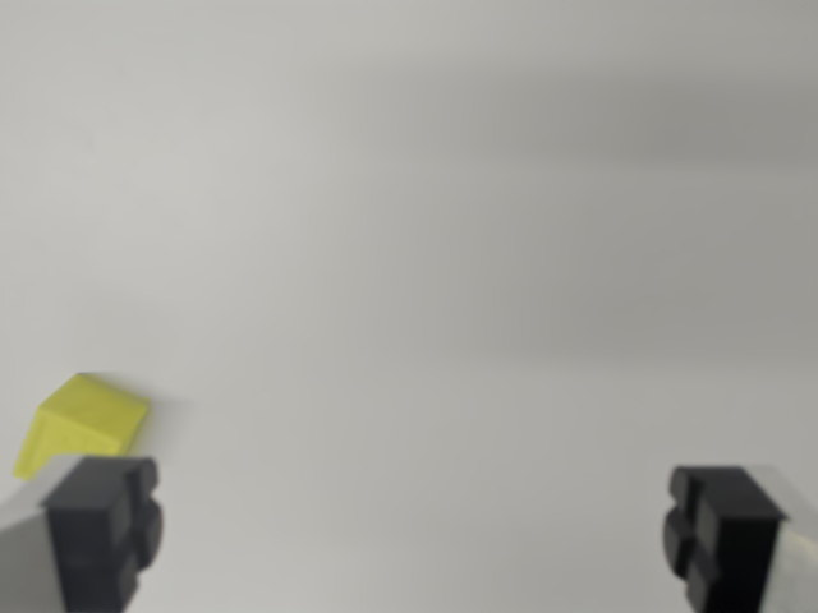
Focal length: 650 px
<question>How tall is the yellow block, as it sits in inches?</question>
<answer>Approx. 2.1 in</answer>
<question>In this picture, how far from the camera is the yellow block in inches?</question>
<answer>Approx. 16.3 in</answer>
